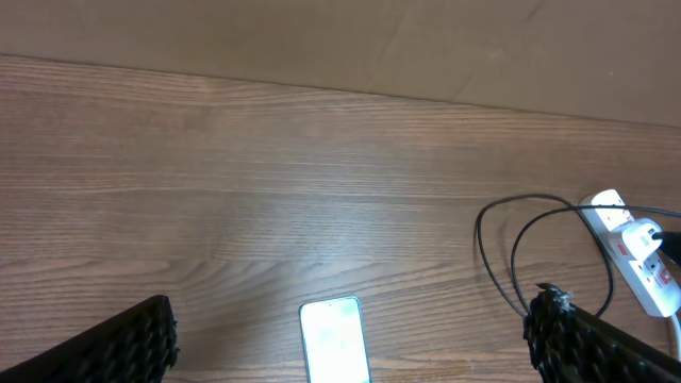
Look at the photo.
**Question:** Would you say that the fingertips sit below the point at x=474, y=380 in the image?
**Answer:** no

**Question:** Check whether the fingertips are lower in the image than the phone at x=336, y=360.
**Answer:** no

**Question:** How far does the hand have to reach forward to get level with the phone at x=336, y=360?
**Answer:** 0.218 m

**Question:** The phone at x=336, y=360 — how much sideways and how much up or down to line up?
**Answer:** 0.006 m left and 0.298 m down

